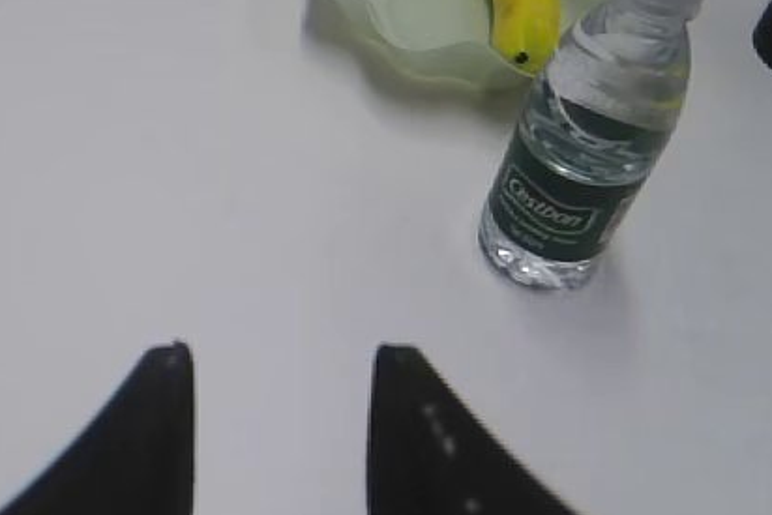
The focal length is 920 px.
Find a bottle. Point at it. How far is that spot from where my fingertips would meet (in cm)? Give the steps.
Where the fingertips would meet: at (282, 434), depth ~ 12.0 cm
Bottle: at (608, 96), depth ~ 35.4 cm
Ahead = object depth - fingertip depth = 35.4 - 12.0 = 23.4 cm
Right of the fingertips ~ 13.0 cm
Down from the fingertips ~ -6.1 cm
Straight-line distance = sqrt(ahead**2 + right**2 + down**2) = sqrt(23.4**2 + 13.0**2 + (-6.1)**2) = 27.5 cm
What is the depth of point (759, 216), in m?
0.480
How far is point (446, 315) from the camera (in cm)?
42.4
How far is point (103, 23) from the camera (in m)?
0.547
